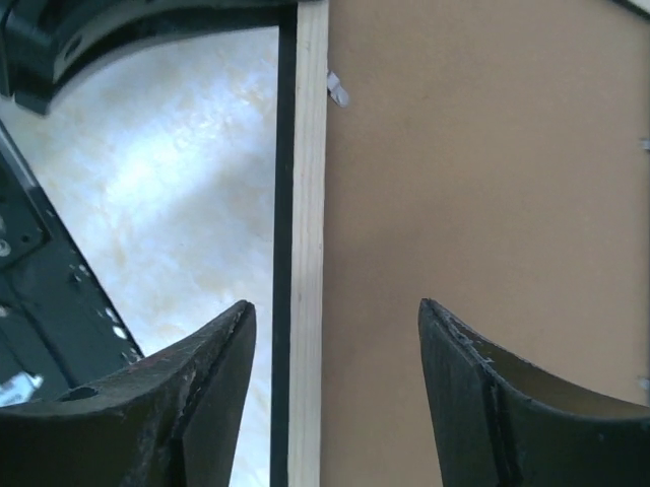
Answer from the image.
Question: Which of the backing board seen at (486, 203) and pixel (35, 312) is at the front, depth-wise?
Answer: backing board seen at (486, 203)

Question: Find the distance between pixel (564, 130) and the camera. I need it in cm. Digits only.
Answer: 29.0

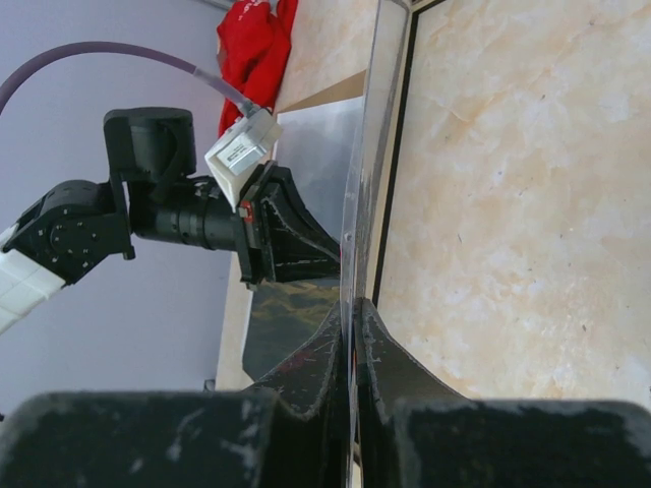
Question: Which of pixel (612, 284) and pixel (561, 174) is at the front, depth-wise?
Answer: pixel (612, 284)

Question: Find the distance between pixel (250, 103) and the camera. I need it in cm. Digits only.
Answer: 36.1

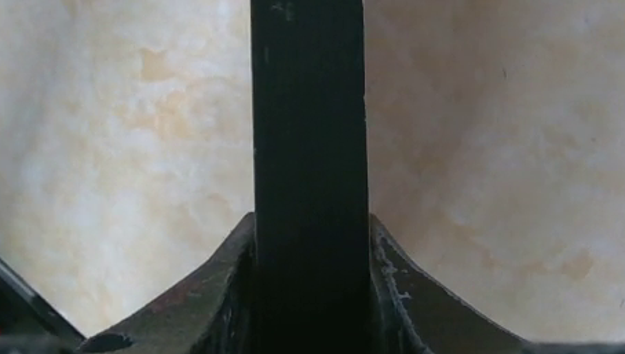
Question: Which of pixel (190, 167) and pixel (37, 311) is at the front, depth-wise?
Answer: pixel (190, 167)

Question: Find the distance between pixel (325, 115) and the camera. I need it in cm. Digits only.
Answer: 12.0

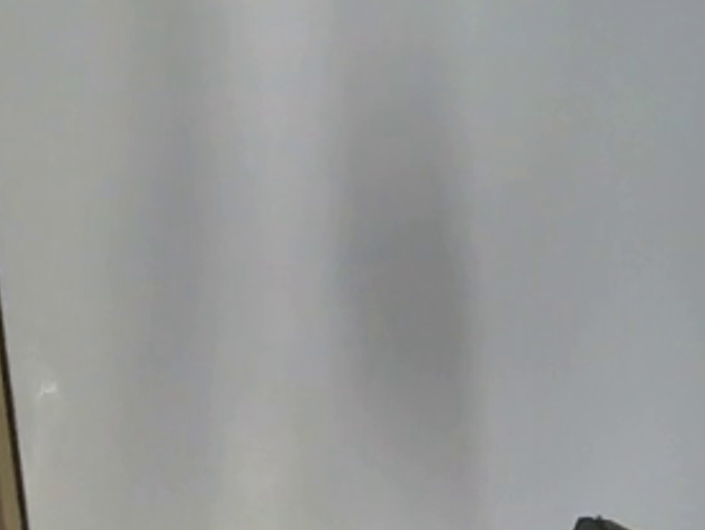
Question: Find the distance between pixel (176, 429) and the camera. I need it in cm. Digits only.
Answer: 24.2

